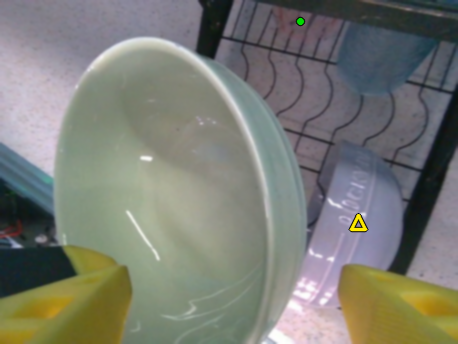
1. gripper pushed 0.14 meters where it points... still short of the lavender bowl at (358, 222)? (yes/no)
no
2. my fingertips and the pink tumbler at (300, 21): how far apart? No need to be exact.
about 0.34 meters
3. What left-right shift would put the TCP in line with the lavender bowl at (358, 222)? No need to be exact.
right by 0.09 meters
